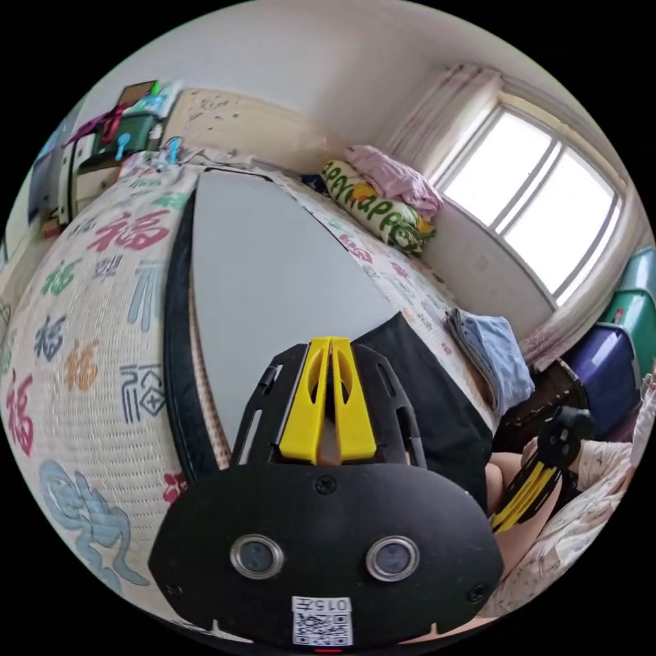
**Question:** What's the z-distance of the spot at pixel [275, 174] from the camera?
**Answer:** 131.2 centimetres

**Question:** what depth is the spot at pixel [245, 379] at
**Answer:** 23.9 centimetres

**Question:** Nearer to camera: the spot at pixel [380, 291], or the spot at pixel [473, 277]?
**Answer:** the spot at pixel [380, 291]

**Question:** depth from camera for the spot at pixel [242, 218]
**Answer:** 51.7 centimetres

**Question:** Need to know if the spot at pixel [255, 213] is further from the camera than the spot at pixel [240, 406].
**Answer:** yes

